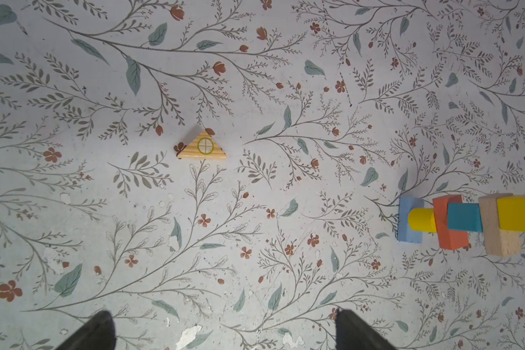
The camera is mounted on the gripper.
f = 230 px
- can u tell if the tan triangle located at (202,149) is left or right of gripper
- Left.
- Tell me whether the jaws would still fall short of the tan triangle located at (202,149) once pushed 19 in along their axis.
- No.
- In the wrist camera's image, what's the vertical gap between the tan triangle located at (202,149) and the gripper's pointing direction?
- Up by 0.3 in.
